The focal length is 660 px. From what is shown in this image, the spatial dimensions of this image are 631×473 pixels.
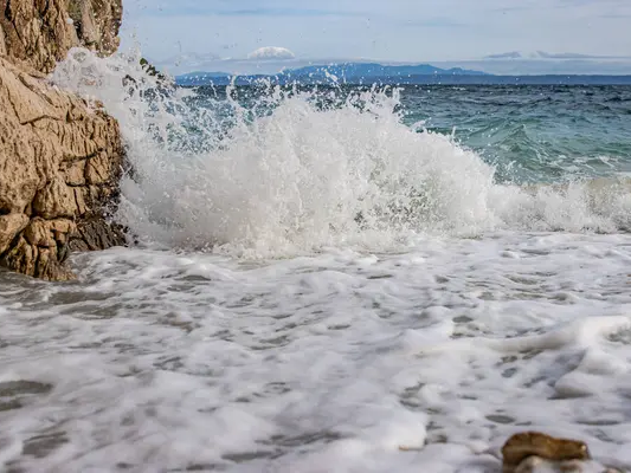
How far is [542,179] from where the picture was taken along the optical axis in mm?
9548

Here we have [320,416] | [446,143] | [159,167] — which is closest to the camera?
[320,416]

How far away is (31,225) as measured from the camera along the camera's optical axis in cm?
432

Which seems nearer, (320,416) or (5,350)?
(320,416)

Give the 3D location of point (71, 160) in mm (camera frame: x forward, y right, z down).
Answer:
(4895, -1808, -566)

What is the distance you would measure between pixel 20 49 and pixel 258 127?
211 cm

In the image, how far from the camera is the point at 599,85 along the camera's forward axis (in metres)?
54.8

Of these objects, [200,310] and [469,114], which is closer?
[200,310]

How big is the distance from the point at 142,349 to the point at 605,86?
176ft

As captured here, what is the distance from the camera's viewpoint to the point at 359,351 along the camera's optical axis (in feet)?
9.62

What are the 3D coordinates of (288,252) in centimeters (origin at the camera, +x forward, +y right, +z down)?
(522, -22, 13)

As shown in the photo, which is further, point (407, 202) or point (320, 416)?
point (407, 202)

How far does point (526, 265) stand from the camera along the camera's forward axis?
4.74 metres

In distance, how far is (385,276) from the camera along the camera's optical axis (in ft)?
14.6

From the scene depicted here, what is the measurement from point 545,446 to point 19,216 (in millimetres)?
3572

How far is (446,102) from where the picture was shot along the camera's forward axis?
83.5ft

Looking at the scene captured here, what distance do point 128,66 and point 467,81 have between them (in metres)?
71.6

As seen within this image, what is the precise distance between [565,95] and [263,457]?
33.8 meters

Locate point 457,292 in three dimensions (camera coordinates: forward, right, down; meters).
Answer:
(3.90, 0.84, 0.33)

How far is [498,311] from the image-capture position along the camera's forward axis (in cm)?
342

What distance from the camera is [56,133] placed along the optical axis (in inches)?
184

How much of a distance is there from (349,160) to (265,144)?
0.94 meters

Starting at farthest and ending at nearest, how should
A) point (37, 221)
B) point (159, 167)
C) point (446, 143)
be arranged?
point (446, 143) > point (159, 167) > point (37, 221)
